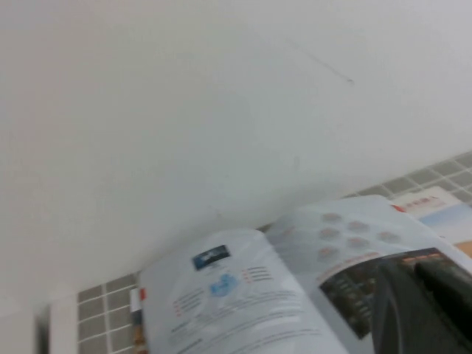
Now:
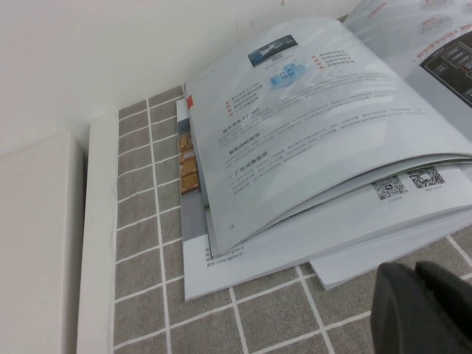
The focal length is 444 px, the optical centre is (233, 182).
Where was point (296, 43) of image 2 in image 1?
[229, 254]
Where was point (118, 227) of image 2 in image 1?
out of view
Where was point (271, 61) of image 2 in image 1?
[210, 268]
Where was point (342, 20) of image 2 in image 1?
[265, 230]
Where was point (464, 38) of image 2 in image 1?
[348, 272]
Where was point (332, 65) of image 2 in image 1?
[256, 280]
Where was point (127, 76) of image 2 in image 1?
[89, 266]
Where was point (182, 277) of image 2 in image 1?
out of view
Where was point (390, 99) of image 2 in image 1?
[297, 320]
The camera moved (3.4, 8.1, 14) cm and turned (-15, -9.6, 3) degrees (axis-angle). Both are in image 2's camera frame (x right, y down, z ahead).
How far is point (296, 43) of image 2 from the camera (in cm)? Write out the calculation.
In image 1: (229, 254)
Lens distortion: small
Without the rotation = (229, 254) rotated by (15, 9.6, -3) degrees = (305, 135)
Parallax in y = 135 − 43 = 92 px
Pixels from centre = 135 − 182 = -47 px
Depth = (focal length × move down − pixels from centre × move ahead) / parallax = (444 × 8.1 − (-47) × 14) / 92 = (3596.4 − (-658)) / 92 = 4254.4 / 92 = 46.2 cm
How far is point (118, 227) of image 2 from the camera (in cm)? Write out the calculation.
In image 1: out of view, so can't triangulate
Estimated depth ≈ 38.6 cm
